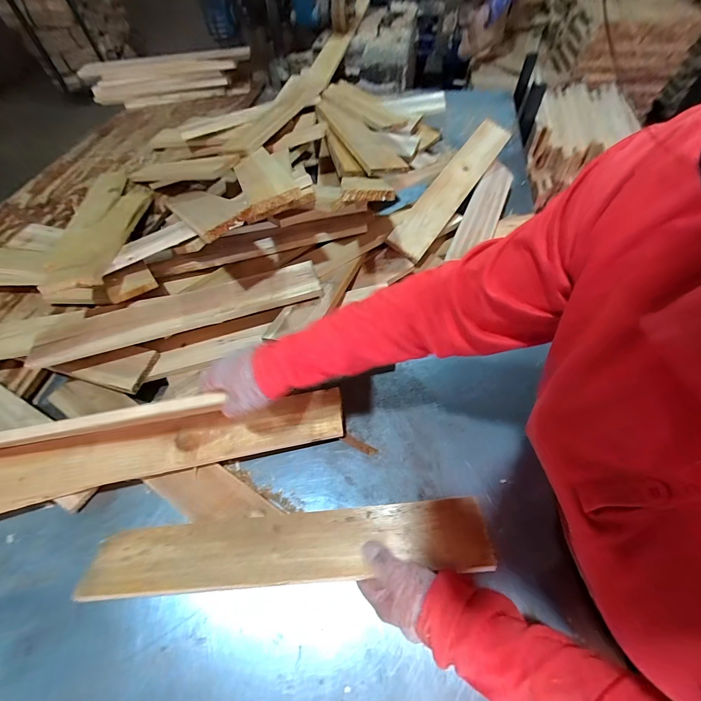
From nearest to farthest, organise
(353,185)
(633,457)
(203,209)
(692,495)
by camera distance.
1. (692,495)
2. (633,457)
3. (203,209)
4. (353,185)

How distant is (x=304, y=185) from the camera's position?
61.8cm

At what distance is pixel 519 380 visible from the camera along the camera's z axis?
56.8 cm

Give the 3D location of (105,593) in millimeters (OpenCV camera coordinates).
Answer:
(-295, 292, 406)

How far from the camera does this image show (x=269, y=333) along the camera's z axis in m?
0.530

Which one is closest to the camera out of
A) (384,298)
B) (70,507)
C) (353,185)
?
(384,298)

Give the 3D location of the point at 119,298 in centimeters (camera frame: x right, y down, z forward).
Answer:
(-40.8, -9.1, 59.7)

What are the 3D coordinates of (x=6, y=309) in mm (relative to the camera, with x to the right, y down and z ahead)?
(-736, -88, 724)

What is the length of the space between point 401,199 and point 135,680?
3.275 ft

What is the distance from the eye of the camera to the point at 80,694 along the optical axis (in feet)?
1.272

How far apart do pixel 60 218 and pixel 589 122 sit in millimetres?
1691

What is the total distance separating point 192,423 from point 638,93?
2.550 metres

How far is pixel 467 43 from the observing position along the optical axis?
1959 millimetres

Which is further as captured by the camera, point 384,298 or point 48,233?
point 48,233

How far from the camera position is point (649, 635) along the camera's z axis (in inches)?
7.17

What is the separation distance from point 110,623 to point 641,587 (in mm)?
560

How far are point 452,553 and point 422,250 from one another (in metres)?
0.533

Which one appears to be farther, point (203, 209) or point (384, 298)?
point (203, 209)

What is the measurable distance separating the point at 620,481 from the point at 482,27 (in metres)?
2.604

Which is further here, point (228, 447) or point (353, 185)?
point (353, 185)

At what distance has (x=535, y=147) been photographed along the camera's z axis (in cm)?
109.5

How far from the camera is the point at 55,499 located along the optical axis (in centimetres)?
48.4

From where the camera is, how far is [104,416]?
44.1 cm
